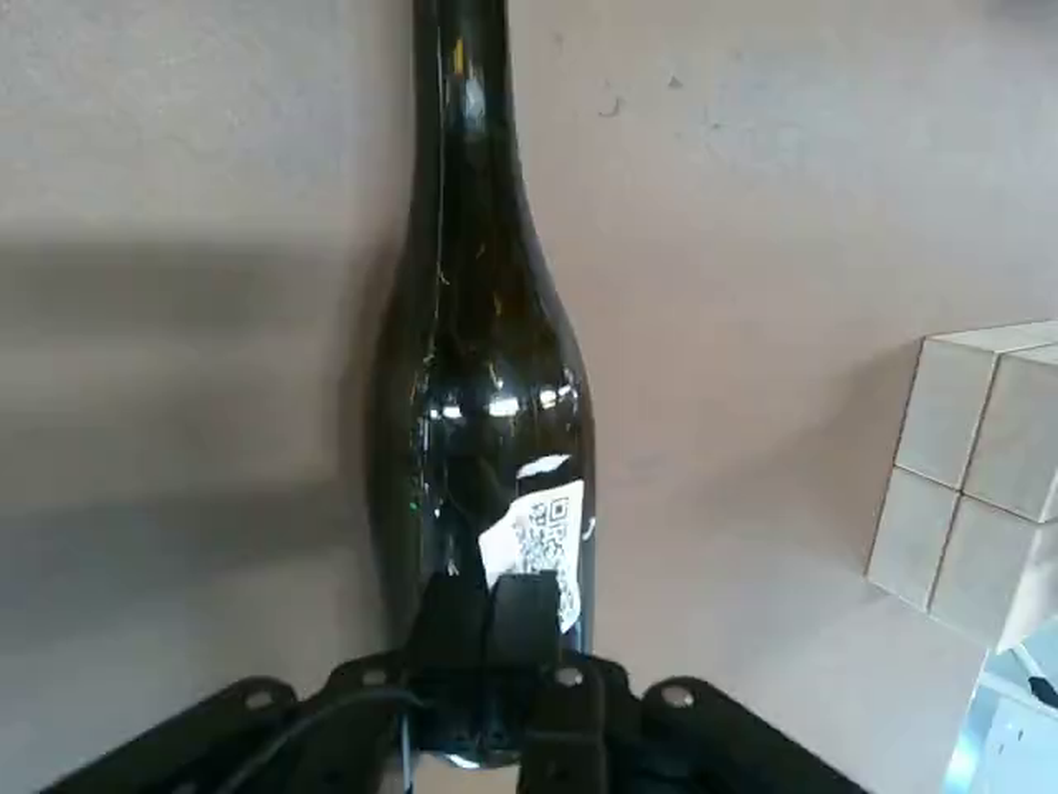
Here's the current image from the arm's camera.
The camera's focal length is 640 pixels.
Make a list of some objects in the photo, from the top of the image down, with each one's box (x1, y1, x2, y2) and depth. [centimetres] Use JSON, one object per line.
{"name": "dark glass bottle", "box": [367, 0, 595, 650], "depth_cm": 19.8}
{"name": "white cube block", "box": [896, 321, 1058, 490], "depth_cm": 43.0}
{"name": "white cube block", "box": [965, 346, 1058, 523], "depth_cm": 40.3}
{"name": "white cube block", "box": [868, 468, 959, 612], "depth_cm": 46.5}
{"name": "white cube block", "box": [929, 496, 1058, 650], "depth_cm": 42.0}

